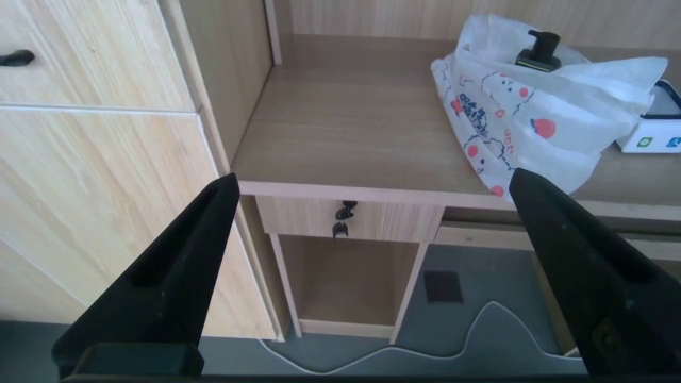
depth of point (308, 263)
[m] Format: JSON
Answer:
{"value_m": 0.957}
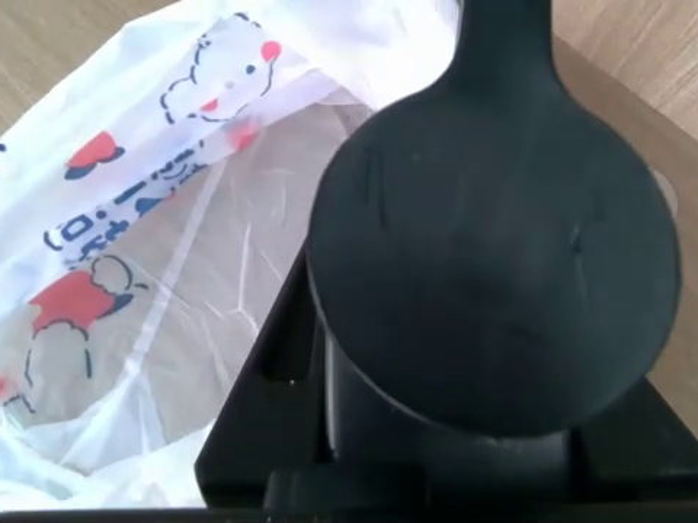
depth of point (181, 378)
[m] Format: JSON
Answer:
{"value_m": 0.293}
